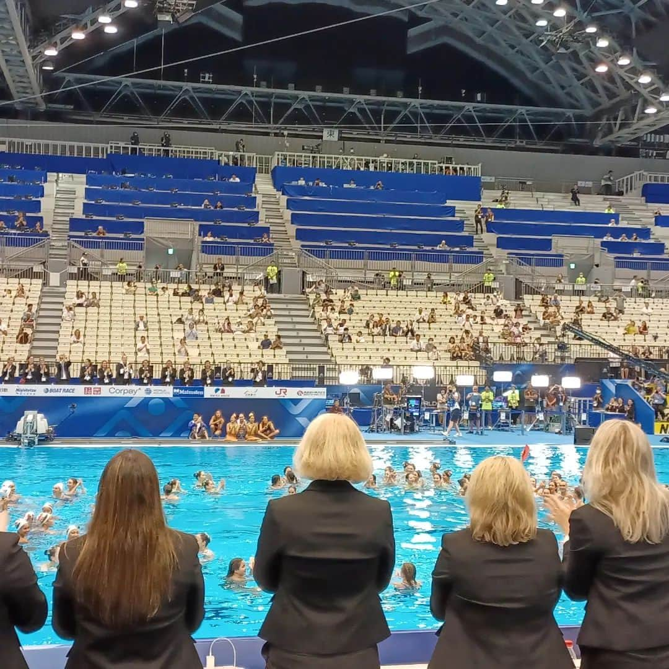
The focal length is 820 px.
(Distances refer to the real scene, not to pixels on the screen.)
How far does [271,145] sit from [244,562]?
3451 cm

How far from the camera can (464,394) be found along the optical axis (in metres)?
25.0

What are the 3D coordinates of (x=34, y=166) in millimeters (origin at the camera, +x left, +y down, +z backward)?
(13717, -7702, -37750)

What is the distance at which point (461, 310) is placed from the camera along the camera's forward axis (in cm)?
2920

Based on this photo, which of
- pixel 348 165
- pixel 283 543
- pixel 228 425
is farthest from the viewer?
pixel 348 165

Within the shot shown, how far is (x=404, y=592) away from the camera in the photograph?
31.8 feet

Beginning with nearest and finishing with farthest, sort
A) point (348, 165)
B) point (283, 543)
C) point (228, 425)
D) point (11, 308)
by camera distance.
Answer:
point (283, 543) < point (228, 425) < point (11, 308) < point (348, 165)

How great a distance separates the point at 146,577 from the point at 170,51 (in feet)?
131

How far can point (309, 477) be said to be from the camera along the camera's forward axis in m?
3.33

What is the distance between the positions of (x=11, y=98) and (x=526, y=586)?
41812 mm

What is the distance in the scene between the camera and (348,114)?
43.6 m

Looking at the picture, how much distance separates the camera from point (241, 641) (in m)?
4.91

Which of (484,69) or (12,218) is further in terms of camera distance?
(484,69)

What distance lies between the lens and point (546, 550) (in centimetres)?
323

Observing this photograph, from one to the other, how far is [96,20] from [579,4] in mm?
19814

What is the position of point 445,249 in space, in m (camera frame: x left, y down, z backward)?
(-4.66, -3.55, -34.56)

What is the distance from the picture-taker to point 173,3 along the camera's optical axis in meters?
30.8

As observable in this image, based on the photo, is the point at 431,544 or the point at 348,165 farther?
the point at 348,165

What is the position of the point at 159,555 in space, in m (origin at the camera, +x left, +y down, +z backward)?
(0.61, 0.78, -2.90)

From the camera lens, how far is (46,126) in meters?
39.6

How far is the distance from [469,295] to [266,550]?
27939 millimetres

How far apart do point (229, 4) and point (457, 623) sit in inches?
1571

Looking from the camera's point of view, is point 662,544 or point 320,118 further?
point 320,118
